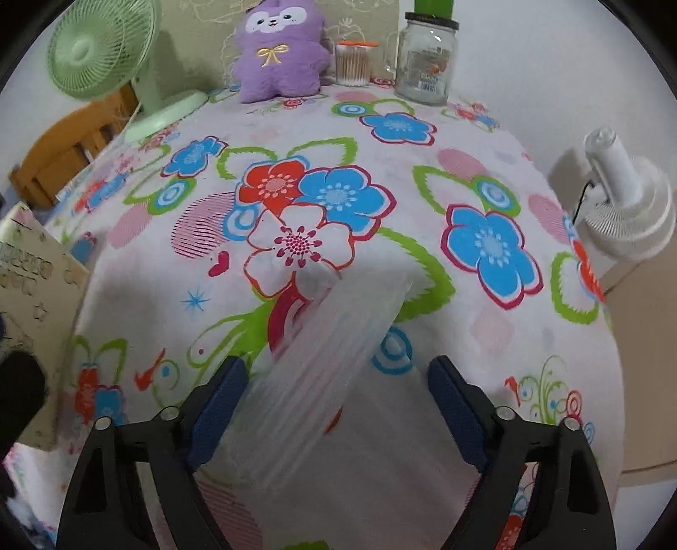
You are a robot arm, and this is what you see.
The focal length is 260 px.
the point at (213,234) camera depth (centimetres): 16.3
viewer distance to the point at (487,134) (centimetres): 25.0
the point at (213,234) to the point at (144,311) dist (centimetres): 7.1
